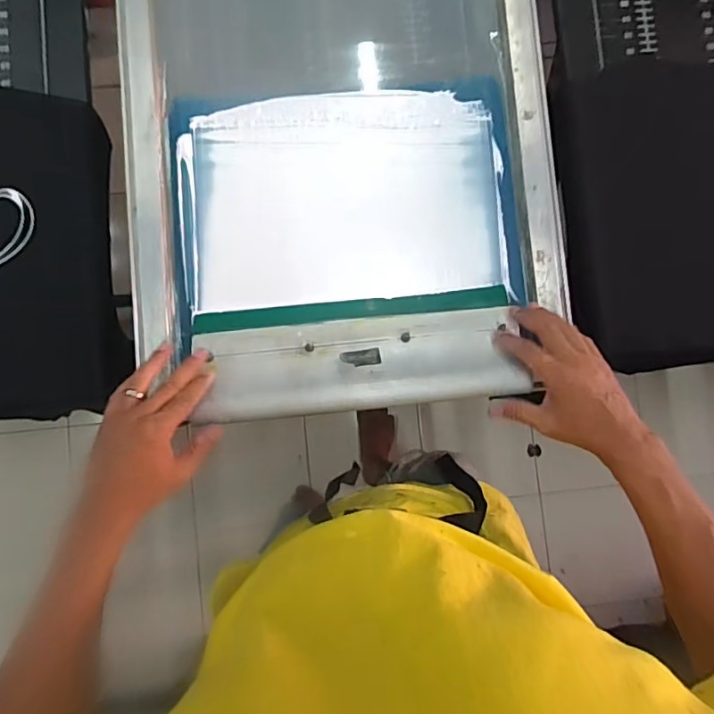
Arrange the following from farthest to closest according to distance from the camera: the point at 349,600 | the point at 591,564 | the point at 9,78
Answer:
the point at 591,564 → the point at 9,78 → the point at 349,600

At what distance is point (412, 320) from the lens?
57.3cm

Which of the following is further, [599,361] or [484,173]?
[484,173]

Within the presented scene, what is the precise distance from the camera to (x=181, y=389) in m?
0.504

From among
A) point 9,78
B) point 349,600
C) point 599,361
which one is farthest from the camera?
point 9,78

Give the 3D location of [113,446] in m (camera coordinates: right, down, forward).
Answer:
(-0.211, 0.078, 0.466)

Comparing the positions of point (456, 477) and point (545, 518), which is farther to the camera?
point (545, 518)

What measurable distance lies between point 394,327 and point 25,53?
51.6 cm

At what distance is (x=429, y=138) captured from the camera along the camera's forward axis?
615mm

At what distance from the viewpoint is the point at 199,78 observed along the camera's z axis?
616 millimetres

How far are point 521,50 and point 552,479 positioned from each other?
3.395 feet

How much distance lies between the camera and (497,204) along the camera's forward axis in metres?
0.610

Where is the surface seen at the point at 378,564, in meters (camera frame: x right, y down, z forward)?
(0.016, 0.149, 0.384)

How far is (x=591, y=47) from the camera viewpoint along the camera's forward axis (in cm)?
63.1

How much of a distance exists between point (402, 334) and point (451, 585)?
11.18 inches

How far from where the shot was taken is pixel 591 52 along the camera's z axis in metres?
0.633

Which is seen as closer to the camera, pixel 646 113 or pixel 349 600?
pixel 349 600

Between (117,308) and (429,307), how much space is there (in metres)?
0.364

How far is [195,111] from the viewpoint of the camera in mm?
610

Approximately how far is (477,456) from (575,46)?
0.916 metres

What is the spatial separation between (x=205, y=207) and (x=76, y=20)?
26.3cm

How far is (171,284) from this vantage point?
22.70 inches

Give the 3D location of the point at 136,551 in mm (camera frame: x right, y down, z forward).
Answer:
(-518, 456, 1257)
